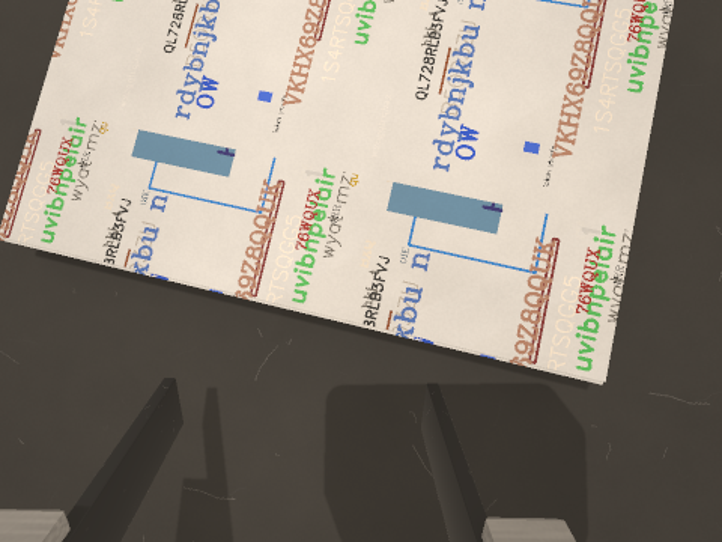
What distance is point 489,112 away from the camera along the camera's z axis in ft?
0.377

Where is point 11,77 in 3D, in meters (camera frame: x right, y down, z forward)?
(-0.135, -0.075, 0.135)

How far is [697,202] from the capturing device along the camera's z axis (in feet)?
0.416

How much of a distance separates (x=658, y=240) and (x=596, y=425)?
2.51 inches

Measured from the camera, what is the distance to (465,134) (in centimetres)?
11.5

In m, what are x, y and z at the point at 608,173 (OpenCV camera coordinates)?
(0.073, -0.029, 0.113)

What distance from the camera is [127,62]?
118 millimetres

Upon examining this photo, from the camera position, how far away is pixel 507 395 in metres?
0.122

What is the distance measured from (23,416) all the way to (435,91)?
17.9 centimetres

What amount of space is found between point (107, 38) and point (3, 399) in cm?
13.1

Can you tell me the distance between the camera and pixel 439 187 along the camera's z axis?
0.372 feet

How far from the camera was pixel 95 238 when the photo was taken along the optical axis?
0.114 meters

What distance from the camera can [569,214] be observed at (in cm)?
11.2

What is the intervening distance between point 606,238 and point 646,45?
0.061 meters
